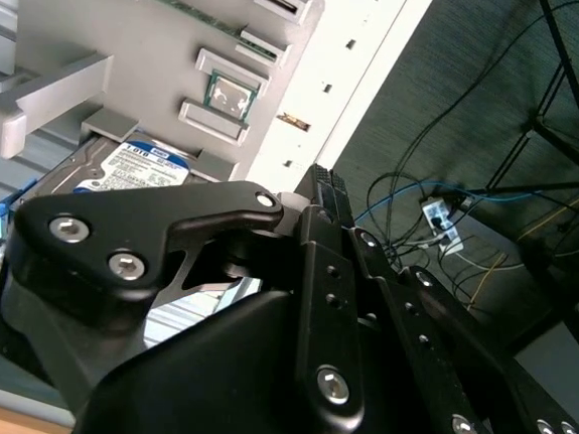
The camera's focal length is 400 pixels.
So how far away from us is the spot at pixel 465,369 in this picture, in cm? That's 10.0 cm.
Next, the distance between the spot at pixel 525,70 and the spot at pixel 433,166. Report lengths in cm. Just about 36.1 cm.
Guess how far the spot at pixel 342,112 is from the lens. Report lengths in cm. Looks like 35.3 cm.
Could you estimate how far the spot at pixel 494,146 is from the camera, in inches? 47.5 in.
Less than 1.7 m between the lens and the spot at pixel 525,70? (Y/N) Y
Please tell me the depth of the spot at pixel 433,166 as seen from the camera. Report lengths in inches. Around 49.6 in.
